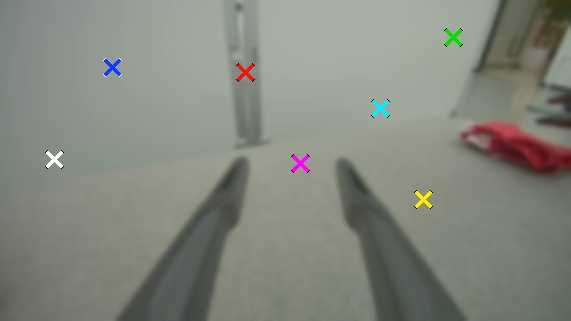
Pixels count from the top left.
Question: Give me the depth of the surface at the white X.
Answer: ~520 mm

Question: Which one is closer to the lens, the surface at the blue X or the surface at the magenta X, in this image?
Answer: the surface at the magenta X

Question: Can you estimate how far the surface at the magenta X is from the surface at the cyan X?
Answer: ~630 mm

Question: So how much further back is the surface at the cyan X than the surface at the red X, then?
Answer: ~226 mm

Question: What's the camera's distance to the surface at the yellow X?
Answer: ~251 mm

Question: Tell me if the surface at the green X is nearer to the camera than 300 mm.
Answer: no

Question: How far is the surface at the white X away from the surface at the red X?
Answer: ~530 mm

